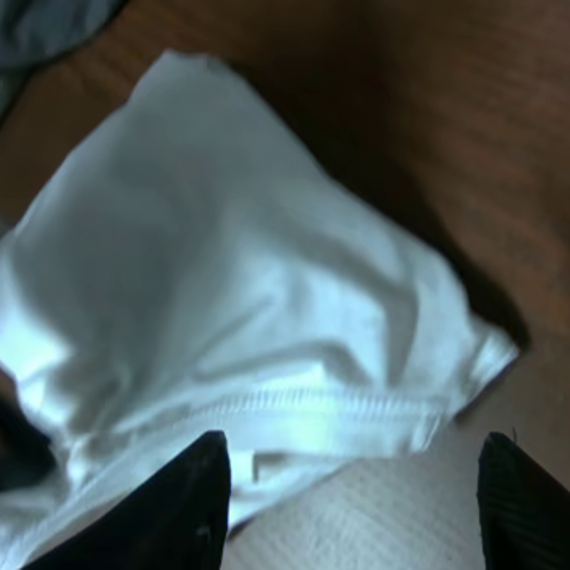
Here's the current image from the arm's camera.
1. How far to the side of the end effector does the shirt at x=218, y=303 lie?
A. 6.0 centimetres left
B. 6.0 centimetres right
A
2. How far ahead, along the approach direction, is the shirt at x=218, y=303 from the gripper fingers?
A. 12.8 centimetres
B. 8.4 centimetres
A
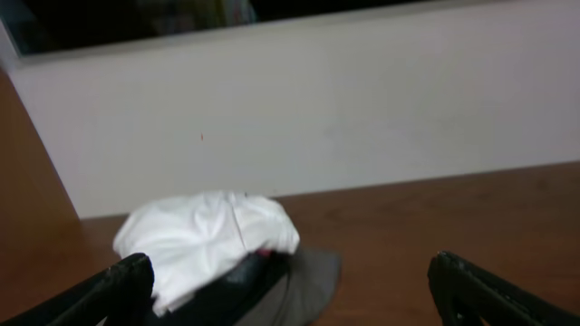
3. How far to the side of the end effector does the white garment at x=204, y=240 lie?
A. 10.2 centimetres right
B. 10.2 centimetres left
B
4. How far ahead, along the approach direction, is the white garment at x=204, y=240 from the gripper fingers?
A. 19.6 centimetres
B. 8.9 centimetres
A
